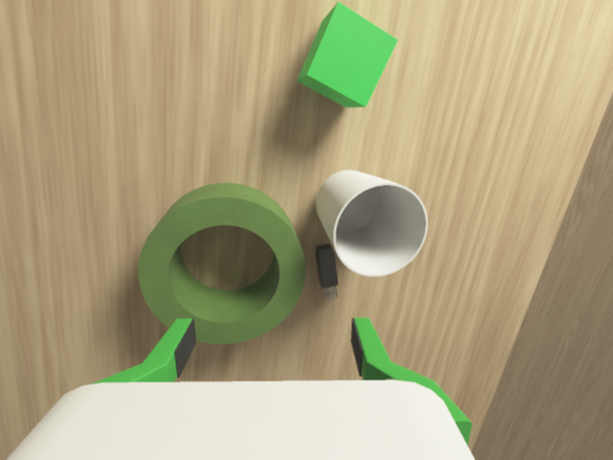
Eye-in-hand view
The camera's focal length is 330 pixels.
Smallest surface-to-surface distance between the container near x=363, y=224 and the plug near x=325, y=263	1.2 cm
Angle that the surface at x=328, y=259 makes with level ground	2°
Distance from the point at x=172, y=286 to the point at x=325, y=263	12.1 cm
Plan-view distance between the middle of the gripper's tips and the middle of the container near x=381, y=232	7.6 cm
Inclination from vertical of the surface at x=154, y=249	90°
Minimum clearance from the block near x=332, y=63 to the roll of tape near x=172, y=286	8.6 cm
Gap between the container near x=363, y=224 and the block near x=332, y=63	4.5 cm
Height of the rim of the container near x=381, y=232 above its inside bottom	7.3 cm
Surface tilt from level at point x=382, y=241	87°
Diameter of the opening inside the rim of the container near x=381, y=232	6.1 cm
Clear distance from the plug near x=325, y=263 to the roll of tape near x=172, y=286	1.7 cm
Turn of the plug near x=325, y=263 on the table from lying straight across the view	82°
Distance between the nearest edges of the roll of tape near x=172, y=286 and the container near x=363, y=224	2.1 cm
